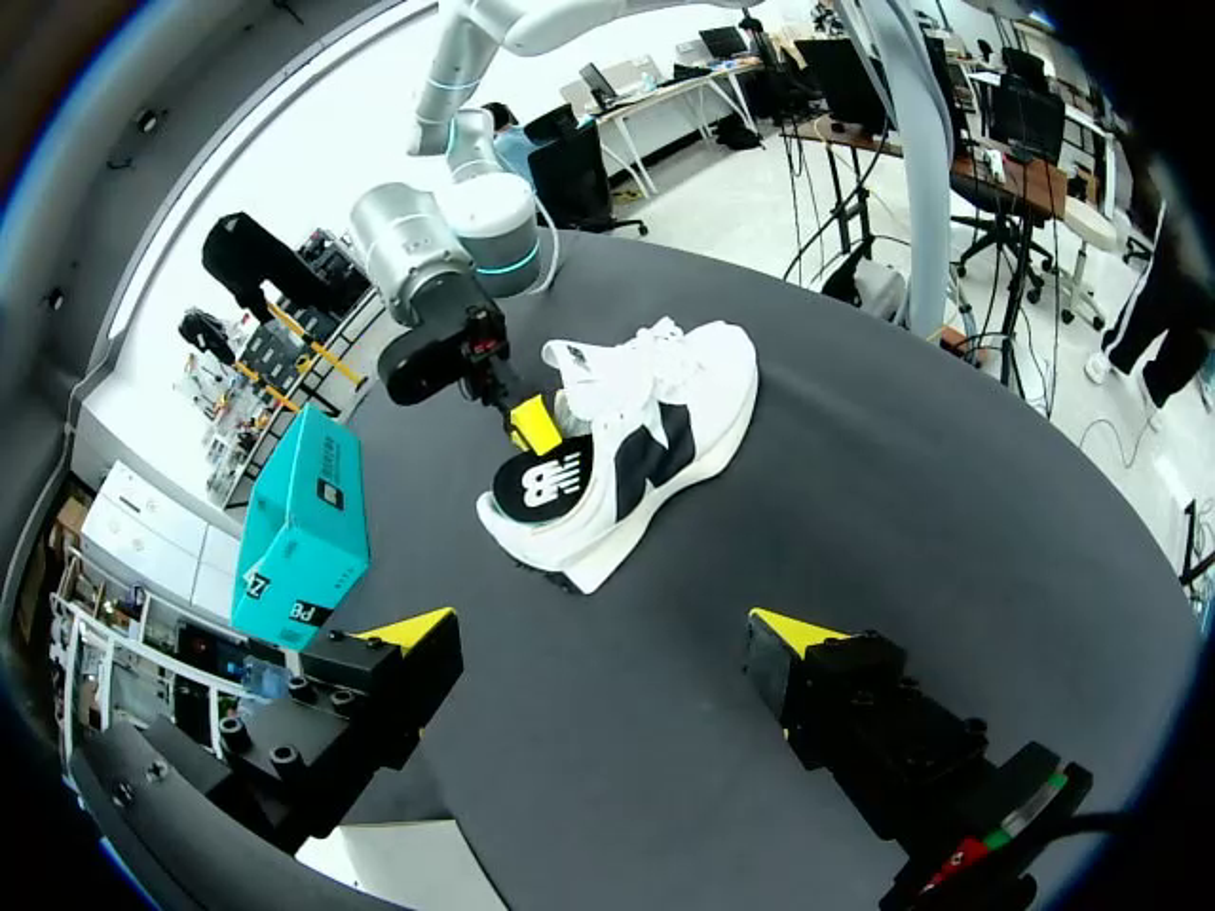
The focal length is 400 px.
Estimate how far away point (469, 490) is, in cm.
49.4
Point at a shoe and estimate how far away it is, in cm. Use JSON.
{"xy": [659, 407], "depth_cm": 31.6}
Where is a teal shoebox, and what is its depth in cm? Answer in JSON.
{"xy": [306, 551], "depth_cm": 45.1}
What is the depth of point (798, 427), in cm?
32.4
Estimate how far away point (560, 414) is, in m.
0.330
